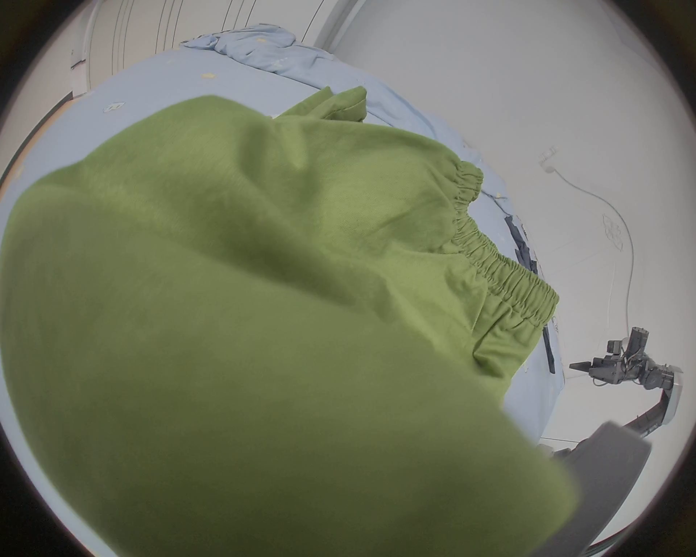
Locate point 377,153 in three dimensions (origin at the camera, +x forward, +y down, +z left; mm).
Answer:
(115, -88, -20)

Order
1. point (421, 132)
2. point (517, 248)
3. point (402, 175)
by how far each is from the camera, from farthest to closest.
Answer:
point (517, 248) → point (421, 132) → point (402, 175)

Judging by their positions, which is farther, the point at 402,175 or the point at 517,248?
the point at 517,248

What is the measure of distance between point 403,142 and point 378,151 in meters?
0.018

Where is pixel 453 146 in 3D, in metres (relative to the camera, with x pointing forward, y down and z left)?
(0.512, -0.457, -0.365)

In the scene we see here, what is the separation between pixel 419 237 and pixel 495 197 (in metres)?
0.926

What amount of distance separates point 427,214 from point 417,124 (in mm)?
575

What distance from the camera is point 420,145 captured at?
104mm

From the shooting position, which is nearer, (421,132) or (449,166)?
(449,166)

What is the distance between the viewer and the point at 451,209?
0.400 ft

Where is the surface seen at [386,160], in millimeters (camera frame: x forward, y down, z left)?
(113, -80, -26)

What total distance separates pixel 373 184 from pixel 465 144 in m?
0.895

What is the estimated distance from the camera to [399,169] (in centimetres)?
10.7

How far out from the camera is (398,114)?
1.400 feet

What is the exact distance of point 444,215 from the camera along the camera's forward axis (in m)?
0.122

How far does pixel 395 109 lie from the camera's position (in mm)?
418

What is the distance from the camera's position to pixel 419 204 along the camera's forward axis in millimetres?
113

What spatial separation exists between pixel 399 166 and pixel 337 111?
0.178 ft

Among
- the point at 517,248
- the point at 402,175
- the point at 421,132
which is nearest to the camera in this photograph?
the point at 402,175

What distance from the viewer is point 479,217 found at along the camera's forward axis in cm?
47.1

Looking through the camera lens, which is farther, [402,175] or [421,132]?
[421,132]

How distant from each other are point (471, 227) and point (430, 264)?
0.067m

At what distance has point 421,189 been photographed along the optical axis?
0.356ft
